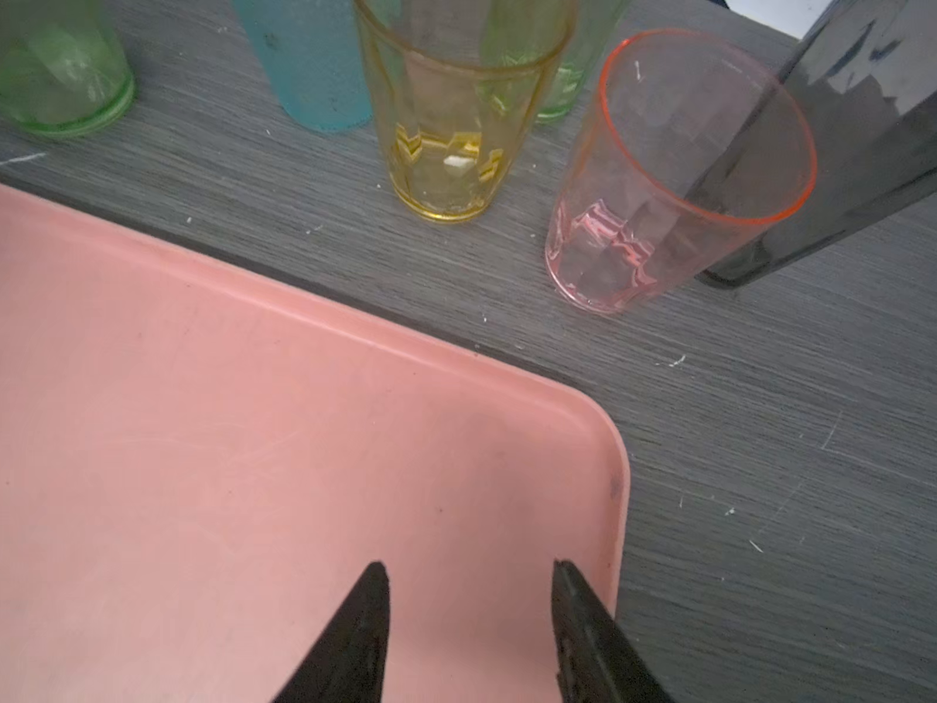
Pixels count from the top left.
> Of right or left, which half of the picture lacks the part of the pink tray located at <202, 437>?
right
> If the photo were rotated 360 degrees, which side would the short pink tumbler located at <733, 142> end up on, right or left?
right
